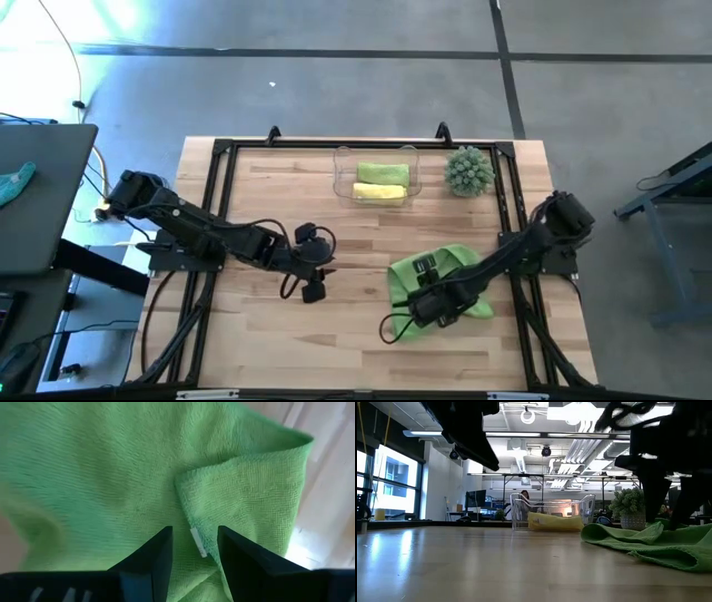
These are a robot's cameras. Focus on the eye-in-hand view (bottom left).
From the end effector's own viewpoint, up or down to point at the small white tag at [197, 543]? down
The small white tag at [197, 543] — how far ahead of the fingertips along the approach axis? around 0.024 m
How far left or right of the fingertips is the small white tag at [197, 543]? right: 0.004 m
